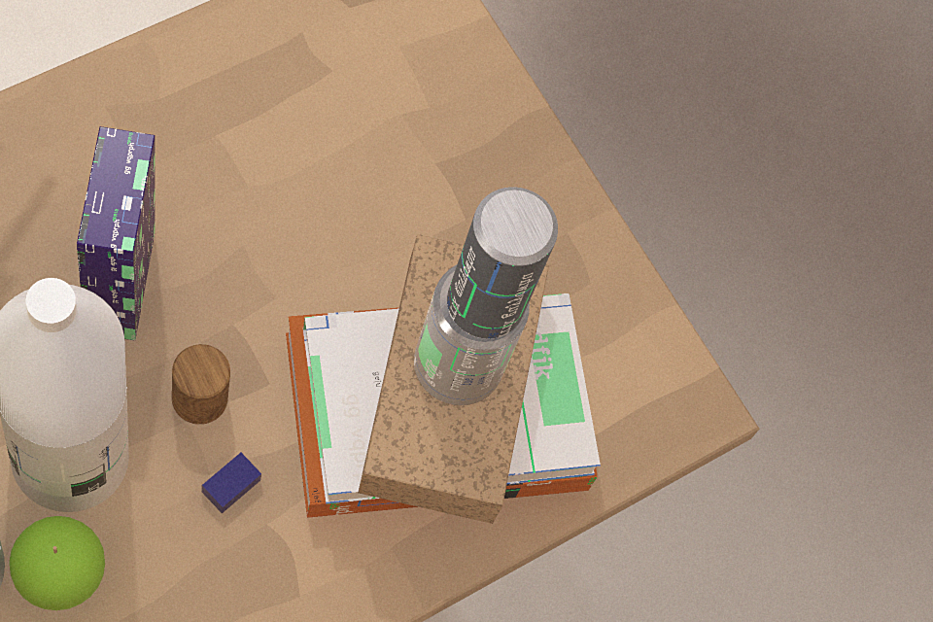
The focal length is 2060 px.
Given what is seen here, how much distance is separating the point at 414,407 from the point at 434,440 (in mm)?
29

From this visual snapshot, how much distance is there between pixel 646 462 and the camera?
1.612m

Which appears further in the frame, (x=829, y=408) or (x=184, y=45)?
(x=829, y=408)

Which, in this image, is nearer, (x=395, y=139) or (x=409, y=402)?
(x=409, y=402)

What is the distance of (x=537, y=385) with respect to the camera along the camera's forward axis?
155.9 centimetres

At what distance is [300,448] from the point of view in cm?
157.5

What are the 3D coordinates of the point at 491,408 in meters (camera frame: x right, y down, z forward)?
(0.018, 0.071, 1.494)

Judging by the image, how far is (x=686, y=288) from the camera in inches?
97.08

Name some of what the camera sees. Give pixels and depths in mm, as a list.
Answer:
- can [501,261]: 1261 mm
- cylinder [200,384]: 1519 mm

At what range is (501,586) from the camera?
2296 mm

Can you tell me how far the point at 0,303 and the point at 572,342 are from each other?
0.442m

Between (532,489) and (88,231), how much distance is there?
392 mm

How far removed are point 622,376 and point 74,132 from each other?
0.480m

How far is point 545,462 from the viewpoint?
1537mm

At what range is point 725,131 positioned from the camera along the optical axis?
8.378 ft

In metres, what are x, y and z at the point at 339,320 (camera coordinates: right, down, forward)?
(-0.096, 0.007, 1.556)

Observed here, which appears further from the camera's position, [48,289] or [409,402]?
[409,402]

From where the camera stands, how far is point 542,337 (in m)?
1.574
